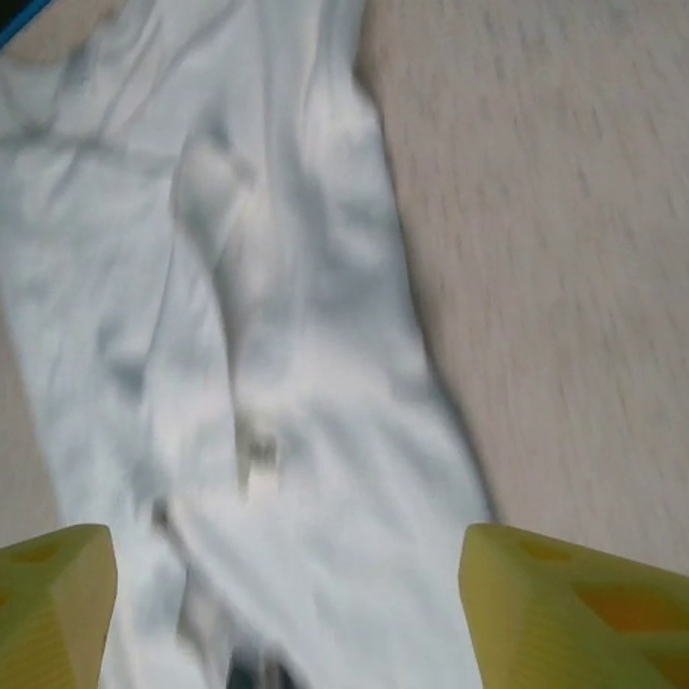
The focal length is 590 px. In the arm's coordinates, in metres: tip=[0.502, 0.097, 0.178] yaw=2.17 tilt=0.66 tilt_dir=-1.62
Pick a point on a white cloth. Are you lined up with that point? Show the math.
White cloth: pixel (229, 297)
Going straight down, the gripper lands at: (504, 388)
Error right in the image ~ -0.133 m
Error up in the image ~ 0.035 m
Image right, in the arm's axes = (cos(yaw), sin(yaw)) = (cos(2.17), sin(2.17)) = (-0.564, 0.826)
Image up, in the arm's axes = (-sin(yaw), cos(yaw)) = (-0.826, -0.564)
Move = error right * image right + error up * image up = -0.133 * (-0.564, 0.826) + 0.035 * (-0.826, -0.564) = (0.046, -0.130) m
New position = tip + move = (0.502, 0.097) + (0.046, -0.130) = (0.548, -0.033) m
Length of the move = sqrt(0.046**2 + (-0.130)**2) = 0.138 m
Lined up (within 0.02 m)? 0.138 >= 0.02, so no
